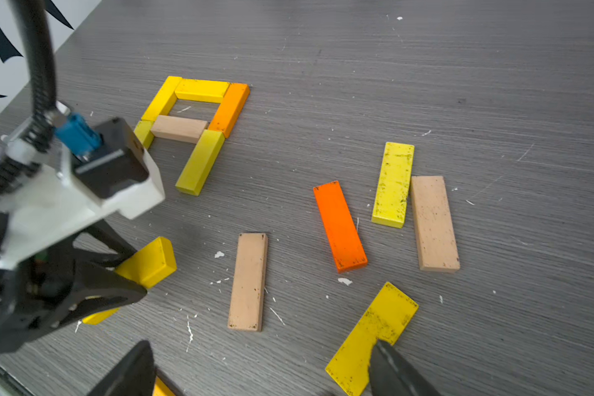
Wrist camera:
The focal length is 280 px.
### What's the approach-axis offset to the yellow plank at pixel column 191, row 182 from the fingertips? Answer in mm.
Estimated 255 mm.

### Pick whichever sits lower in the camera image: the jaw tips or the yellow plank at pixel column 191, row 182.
The jaw tips are lower in the camera image.

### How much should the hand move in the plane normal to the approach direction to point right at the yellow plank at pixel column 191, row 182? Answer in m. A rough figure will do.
The alignment correction needed for the yellow plank at pixel column 191, row 182 in the tool frame is 0.10 m to the left and 0.06 m down.

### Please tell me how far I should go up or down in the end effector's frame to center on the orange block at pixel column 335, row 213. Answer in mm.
In the tool frame, the vertical correction needed to align with the orange block at pixel column 335, row 213 is 55 mm down.

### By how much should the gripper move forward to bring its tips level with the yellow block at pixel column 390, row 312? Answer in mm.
106 mm or so.

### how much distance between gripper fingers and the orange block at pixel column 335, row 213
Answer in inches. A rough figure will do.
Roughly 8 in.

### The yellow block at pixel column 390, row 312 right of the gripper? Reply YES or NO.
YES

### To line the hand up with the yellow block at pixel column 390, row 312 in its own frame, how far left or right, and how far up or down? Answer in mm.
It's 102 mm to the right and 99 mm down.

